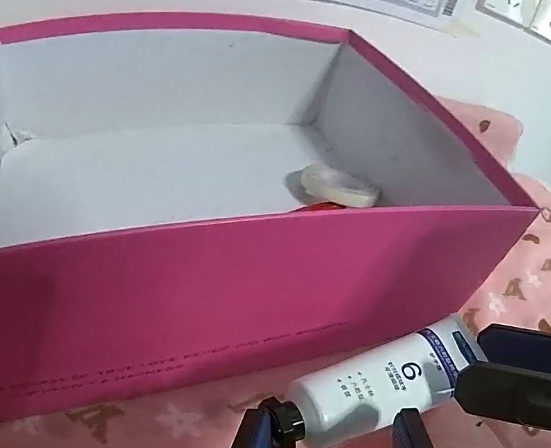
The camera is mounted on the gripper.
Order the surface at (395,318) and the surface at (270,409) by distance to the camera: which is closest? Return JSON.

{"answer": "surface at (270,409)"}

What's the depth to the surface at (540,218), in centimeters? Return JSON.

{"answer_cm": 40.6}

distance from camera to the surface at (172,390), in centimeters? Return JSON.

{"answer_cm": 19.2}

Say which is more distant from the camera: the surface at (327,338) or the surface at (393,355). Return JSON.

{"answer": "surface at (327,338)"}

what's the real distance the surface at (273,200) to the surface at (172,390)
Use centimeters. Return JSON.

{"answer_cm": 16.2}

